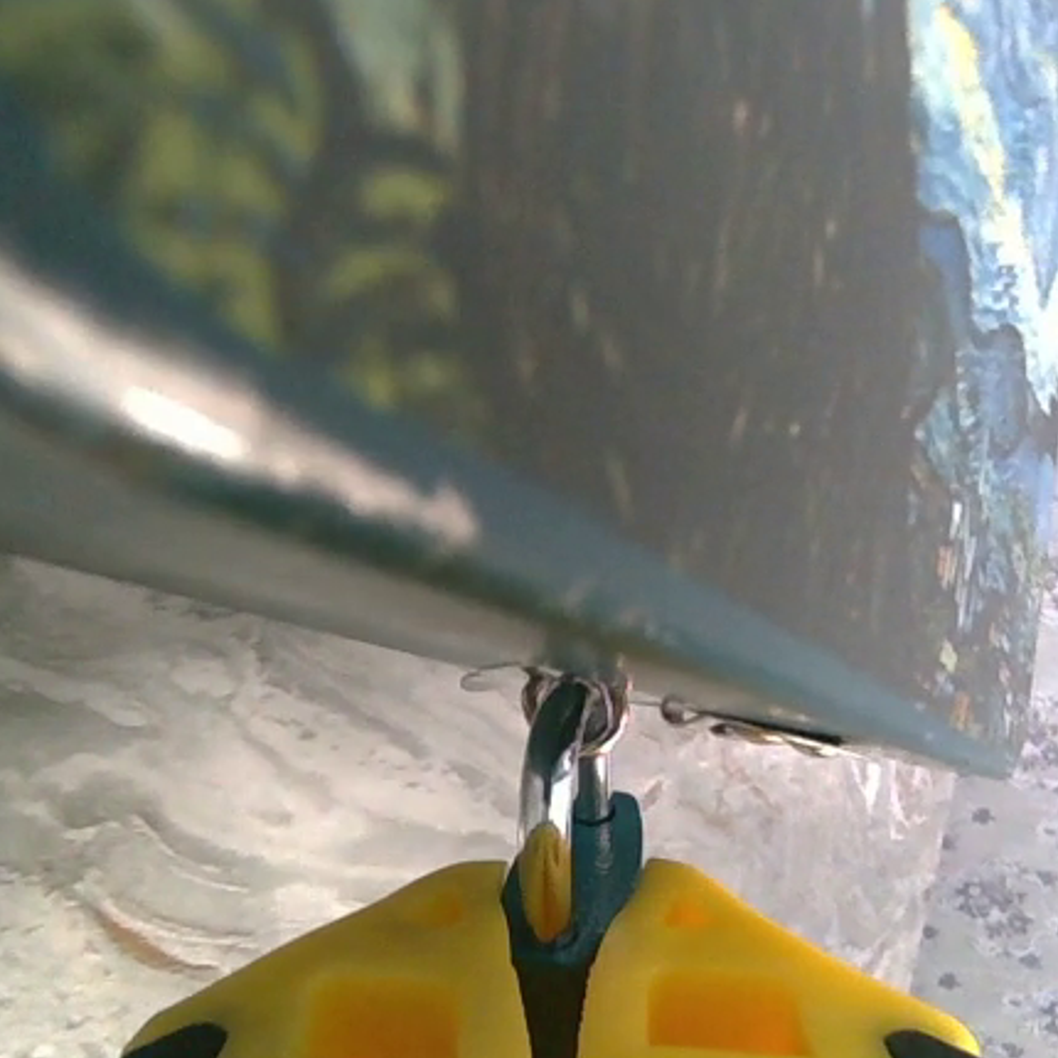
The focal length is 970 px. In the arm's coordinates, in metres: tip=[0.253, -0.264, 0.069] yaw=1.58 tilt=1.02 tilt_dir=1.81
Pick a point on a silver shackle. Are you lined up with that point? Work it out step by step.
Silver shackle: at (552, 756)
Where the gripper would land, going straight down: (181, 782)
Offset right in the picture ≈ -0.005 m, ignoring height (the point only appears right of the landing spot because of the viewpoint)
Offset up in the picture ≈ 0.021 m
Picture right, in the arm's axes = (cos(yaw), sin(yaw)) = (cos(1.58), sin(1.58)) = (-0.009, 1.000)
Picture up, in the arm's axes = (-sin(yaw), cos(yaw)) = (-1.000, -0.009)
Move = offset right × picture right + offset up × picture up = -0.005 × (-0.009, 1.000) + 0.021 × (-1.000, -0.009) = (-0.021, -0.005) m
Goal = tip + move = (0.253, -0.264) + (-0.021, -0.005) = (0.232, -0.269) m
Length of the move = √((-0.021)² + (-0.005)²) = 0.022 m
Lined up (within 0.02 m)? 0.022 ≥ 0.02, so no
